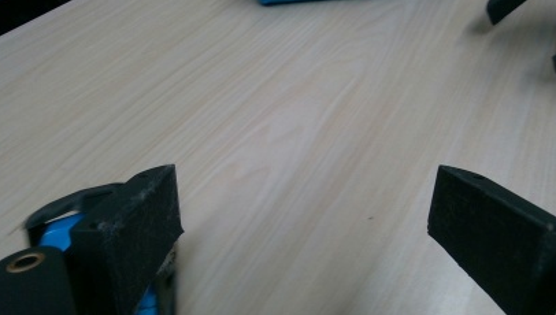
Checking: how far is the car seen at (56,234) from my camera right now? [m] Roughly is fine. The car seen at (56,234) appears at a camera distance of 0.12 meters.
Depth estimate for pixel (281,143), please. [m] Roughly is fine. The distance between the lens and pixel (281,143) is 0.21 meters.
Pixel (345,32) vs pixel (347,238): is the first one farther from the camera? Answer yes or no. yes
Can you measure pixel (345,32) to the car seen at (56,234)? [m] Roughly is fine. The Euclidean distance from pixel (345,32) to the car seen at (56,234) measures 0.27 meters.
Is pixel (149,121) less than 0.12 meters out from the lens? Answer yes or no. no
